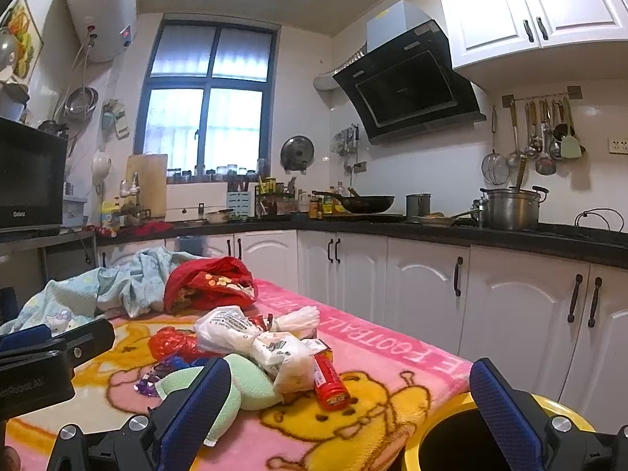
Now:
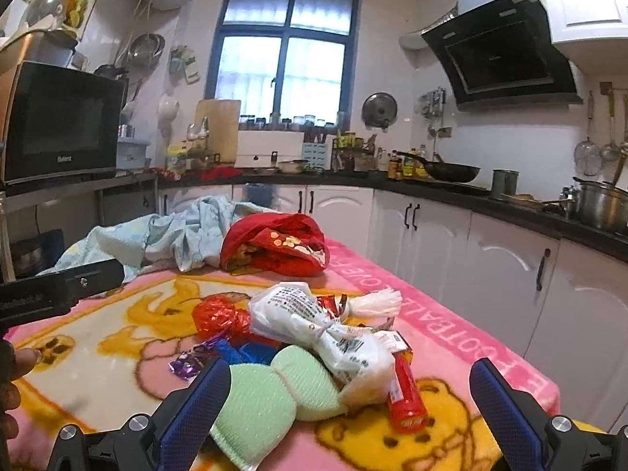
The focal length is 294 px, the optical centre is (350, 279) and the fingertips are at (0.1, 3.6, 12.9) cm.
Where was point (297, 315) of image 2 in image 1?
[233, 330]
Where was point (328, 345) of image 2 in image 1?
[259, 348]
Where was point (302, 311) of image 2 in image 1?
[237, 326]
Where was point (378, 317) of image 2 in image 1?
[302, 330]
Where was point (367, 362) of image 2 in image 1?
[289, 352]
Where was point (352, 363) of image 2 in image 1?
[278, 355]
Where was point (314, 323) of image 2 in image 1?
[247, 334]
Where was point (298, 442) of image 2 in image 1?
[247, 426]
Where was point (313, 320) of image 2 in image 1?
[246, 331]
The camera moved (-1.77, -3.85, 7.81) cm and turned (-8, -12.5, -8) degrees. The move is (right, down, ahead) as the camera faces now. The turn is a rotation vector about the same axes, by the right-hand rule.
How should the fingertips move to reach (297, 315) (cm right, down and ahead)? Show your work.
In image 1: (233, 330)
Lens distortion: small
Corrected for the turn = (233, 330) rotated by (8, 12.5, 8) degrees = (300, 275)
Shift in y = 275 − 315 = -40 px
Pixels from centre = 275 − 279 = -4 px
Depth = (focal length × move down − pixels from centre × move ahead) / shift = (294 × (-3.85) − (-4) × 7.81) / (-40) = (-1131.9 − (-31.24)) / (-40) = -1100.66 / (-40) = 27.5 cm
Right of the camera = (x − centre x) × depth / focal length = (297 − 350) × 27.5 / 294 = -5.0 cm
Down from the camera = (y − centre y) × depth / focal length = (315 − 279) × 27.5 / 294 = 3.4 cm
Offset = (right, down, depth) − fingertips = (-5.0, 3.4, 27.5) − (0.1, 3.6, 12.9) = (-5.1, -0.2, 14.6) cm
Between the fingers? no
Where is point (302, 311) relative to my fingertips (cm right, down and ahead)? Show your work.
In image 1: (237, 326)
Lens distortion: small
Corrected for the turn = (237, 326) rotated by (8, 12.5, 8) degrees = (304, 272)
Shift in y = 272 − 311 = -39 px
Pixels from centre = 272 − 279 = -7 px
Depth = (focal length × move down − pixels from centre × move ahead) / shift = (294 × (-3.85) − (-7) × 7.81) / (-39) = (-1131.9 − (-54.67)) / (-39) = -1077.23 / (-39) = 27.6 cm
Right of the camera = (x − centre x) × depth / focal length = (302 − 350) × 27.6 / 294 = -4.5 cm
Down from the camera = (y − centre y) × depth / focal length = (311 − 279) × 27.6 / 294 = 3.0 cm
Offset = (right, down, depth) − fingertips = (-4.5, 3.0, 27.6) − (0.1, 3.6, 12.9) = (-4.6, -0.6, 14.7) cm
Between the fingers? no
